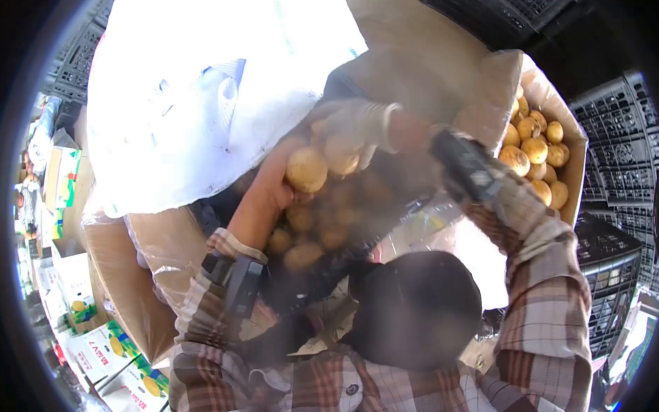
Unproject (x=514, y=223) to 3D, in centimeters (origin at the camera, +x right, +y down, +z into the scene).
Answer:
(17.6, 1.3, 14.9)

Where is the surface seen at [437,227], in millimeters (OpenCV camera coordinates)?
(162, 31, 296)

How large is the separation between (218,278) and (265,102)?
0.264 m

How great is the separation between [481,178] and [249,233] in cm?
26.0

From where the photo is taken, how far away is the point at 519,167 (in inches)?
11.18

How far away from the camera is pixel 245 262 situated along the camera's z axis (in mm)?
208

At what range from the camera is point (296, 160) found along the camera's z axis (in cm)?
29.5

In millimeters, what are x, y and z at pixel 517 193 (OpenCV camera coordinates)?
(181, -16, 150)

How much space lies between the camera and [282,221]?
49.2 cm

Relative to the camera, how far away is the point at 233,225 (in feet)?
0.846

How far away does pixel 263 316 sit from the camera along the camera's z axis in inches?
23.98

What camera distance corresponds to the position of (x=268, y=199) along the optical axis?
28.1 cm

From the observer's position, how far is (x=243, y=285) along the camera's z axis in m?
0.201

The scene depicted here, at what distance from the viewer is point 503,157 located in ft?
1.016
